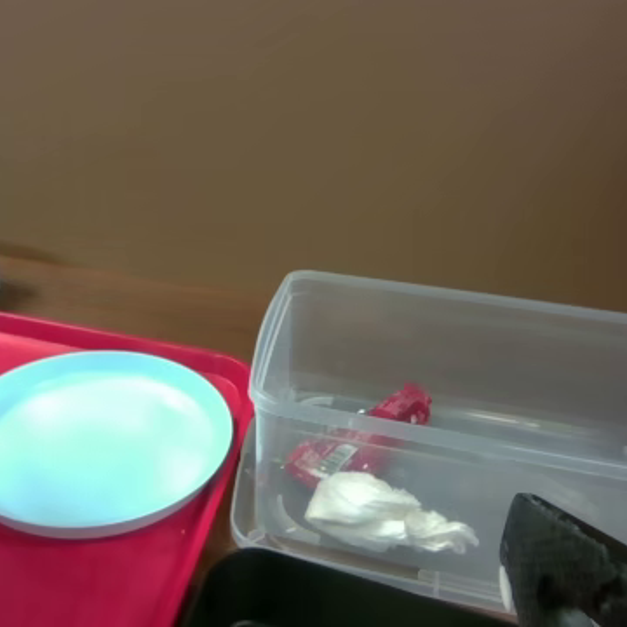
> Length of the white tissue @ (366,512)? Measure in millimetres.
The span of the white tissue @ (366,512) along its longest direction is 71 mm.
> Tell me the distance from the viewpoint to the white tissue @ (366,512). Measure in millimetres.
Relative to the camera, the white tissue @ (366,512) sits at a depth of 295 mm.
